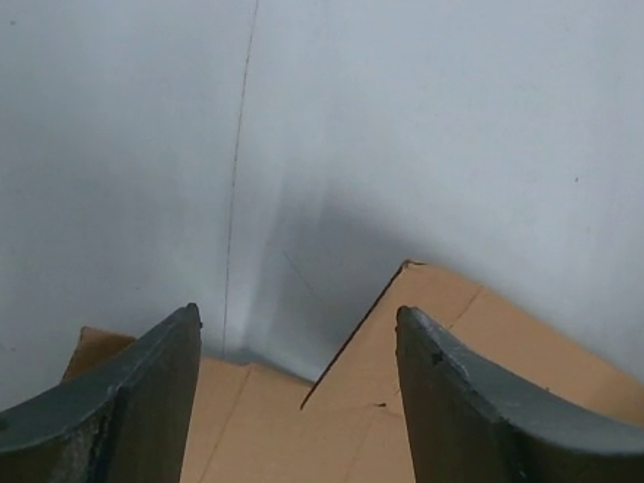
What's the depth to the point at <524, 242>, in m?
0.239m
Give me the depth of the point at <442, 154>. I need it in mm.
209mm
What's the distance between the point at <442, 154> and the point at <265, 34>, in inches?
3.1in
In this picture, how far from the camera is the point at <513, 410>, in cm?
8.2cm
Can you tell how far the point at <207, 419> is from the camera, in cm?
17.0cm
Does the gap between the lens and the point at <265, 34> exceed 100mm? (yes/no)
yes
